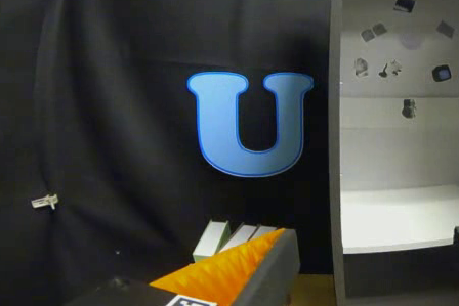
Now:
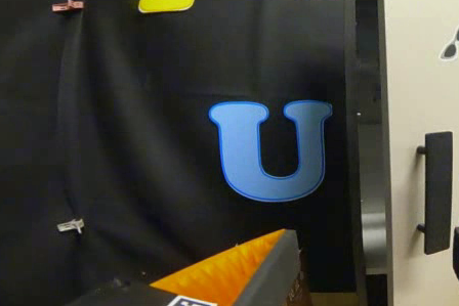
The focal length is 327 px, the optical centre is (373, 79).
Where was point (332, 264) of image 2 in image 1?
[308, 243]
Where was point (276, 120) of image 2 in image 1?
[255, 91]
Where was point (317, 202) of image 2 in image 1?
[294, 176]
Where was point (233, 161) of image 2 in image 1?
[210, 134]
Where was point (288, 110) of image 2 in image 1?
[268, 81]
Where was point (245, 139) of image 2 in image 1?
[223, 111]
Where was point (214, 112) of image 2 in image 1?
[193, 82]
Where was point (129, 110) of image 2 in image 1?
[107, 79]
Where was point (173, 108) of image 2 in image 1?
[151, 78]
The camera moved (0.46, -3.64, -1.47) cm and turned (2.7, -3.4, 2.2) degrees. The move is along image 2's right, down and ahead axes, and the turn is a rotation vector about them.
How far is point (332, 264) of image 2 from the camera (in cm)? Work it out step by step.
In image 1: (308, 243)
Lens distortion: too large to triangulate
Estimated depth: about 84.2 cm
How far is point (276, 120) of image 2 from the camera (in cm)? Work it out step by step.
In image 1: (255, 91)
Lens distortion: too large to triangulate
Estimated depth: about 86.1 cm
